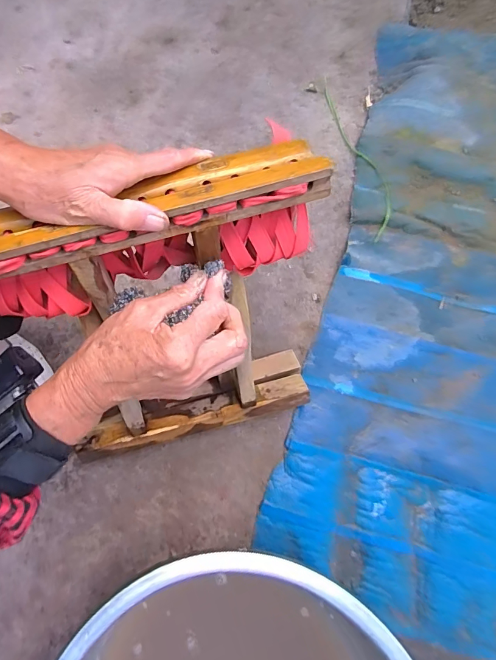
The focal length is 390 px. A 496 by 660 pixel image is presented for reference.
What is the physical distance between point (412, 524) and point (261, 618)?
219mm

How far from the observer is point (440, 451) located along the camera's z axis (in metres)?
0.593

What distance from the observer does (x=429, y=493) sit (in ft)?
1.952

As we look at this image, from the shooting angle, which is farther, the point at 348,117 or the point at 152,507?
the point at 348,117

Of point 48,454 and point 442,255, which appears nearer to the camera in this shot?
point 48,454

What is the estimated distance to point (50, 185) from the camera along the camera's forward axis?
9.29 inches

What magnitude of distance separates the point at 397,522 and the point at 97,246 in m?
0.521

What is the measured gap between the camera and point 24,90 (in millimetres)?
555

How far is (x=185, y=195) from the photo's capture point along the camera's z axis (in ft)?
0.898

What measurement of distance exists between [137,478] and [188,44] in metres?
0.712

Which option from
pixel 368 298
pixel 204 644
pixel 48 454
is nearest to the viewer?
pixel 48 454

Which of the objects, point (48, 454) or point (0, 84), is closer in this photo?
point (48, 454)

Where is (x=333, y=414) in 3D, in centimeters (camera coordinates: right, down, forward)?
(10.5, 10.3, 58.4)

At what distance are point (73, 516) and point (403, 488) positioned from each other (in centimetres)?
42.6

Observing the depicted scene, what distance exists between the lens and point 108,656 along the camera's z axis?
0.501 meters

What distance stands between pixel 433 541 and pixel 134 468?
385 millimetres

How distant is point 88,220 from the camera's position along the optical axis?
0.252m

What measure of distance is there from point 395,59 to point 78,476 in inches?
32.76

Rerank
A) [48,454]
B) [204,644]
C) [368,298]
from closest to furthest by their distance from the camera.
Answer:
[48,454] < [204,644] < [368,298]

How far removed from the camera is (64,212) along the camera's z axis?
24.6 centimetres

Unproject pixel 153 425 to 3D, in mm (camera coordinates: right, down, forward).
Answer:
(-125, 111, 507)

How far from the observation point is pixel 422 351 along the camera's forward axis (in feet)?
2.014

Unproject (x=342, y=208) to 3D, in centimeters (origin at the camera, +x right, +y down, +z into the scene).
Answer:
(14.1, -20.0, 62.4)
